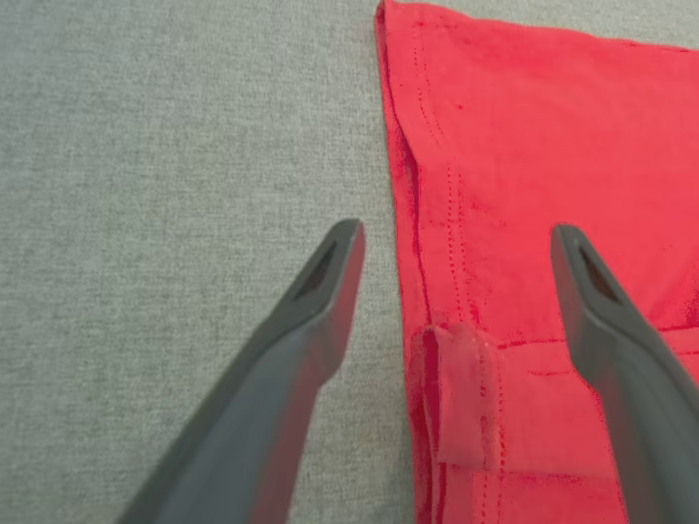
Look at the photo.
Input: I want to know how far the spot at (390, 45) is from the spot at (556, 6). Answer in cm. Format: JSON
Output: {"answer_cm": 10.2}
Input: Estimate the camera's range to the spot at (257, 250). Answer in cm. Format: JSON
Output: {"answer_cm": 17.0}
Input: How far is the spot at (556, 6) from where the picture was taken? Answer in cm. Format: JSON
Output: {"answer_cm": 22.3}
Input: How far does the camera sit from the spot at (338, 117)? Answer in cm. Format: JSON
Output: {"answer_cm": 18.8}
